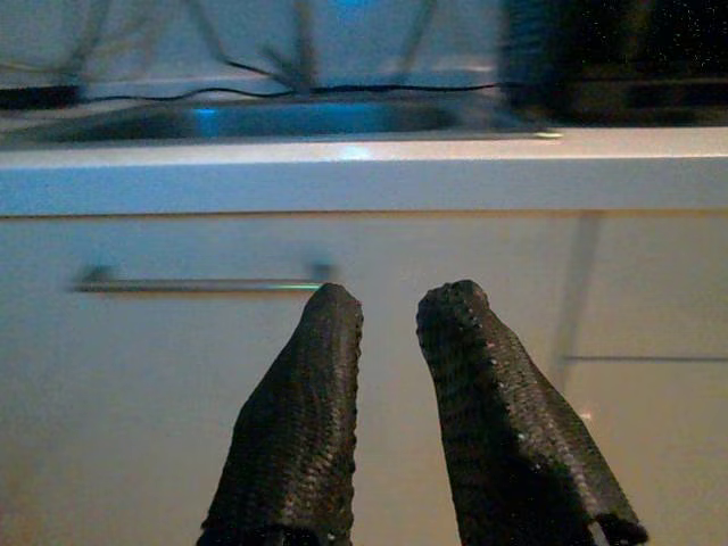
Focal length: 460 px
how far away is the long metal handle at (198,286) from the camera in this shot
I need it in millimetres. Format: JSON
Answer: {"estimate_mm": 360}
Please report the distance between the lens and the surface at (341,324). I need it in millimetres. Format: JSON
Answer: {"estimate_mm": 83}
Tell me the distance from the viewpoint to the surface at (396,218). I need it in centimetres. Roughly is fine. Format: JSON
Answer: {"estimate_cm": 32}
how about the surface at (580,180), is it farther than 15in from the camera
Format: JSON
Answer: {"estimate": false}
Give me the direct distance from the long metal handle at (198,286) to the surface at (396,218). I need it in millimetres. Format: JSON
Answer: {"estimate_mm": 166}
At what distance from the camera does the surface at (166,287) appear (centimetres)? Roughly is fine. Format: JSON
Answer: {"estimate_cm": 36}
